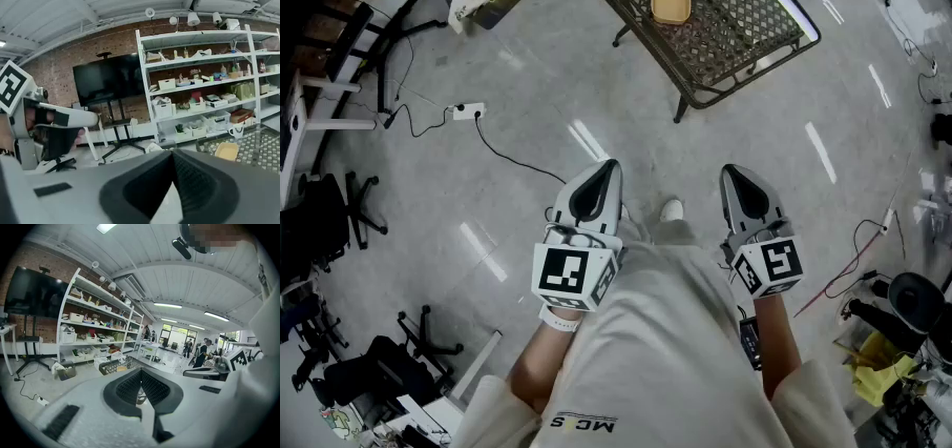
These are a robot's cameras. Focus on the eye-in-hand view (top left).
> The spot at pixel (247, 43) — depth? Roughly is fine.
Estimated at 159 centimetres.
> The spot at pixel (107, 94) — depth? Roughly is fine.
Estimated at 199 centimetres.
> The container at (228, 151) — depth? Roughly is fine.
Estimated at 56 centimetres.
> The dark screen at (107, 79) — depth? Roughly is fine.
Estimated at 191 centimetres.
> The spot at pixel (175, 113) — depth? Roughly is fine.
Estimated at 174 centimetres.
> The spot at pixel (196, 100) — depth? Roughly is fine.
Estimated at 176 centimetres.
